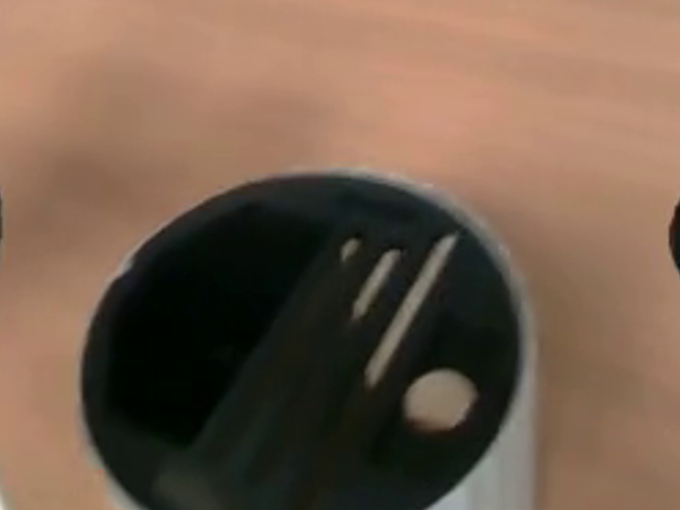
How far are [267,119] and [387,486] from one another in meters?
0.456

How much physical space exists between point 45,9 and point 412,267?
673mm

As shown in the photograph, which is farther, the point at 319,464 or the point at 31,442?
the point at 31,442

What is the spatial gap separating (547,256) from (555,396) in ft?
0.318

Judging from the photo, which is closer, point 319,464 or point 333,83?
point 319,464

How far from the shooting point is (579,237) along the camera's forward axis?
1.799 feet

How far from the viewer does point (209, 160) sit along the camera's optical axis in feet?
2.158

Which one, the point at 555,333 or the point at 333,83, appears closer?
the point at 555,333

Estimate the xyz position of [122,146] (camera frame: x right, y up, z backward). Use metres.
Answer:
(-0.171, 0.085, -0.688)

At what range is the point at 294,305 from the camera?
0.304 metres

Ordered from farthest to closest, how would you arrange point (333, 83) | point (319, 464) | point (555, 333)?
point (333, 83)
point (555, 333)
point (319, 464)

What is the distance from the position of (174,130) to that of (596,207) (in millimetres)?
322

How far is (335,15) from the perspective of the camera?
746mm

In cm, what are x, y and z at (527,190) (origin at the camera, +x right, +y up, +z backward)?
(11.8, 4.1, -58.0)

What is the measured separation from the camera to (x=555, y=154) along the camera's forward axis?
1.958 feet

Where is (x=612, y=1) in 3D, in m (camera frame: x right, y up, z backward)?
(0.206, 0.193, -0.692)

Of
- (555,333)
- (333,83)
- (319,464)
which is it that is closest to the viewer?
(319,464)

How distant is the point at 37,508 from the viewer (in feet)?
1.617

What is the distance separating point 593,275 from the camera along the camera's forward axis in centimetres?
52.8

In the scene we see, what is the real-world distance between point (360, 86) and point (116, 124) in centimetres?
19.8

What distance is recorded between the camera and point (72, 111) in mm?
735

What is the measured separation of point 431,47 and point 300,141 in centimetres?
13.3

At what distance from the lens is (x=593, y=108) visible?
0.620m
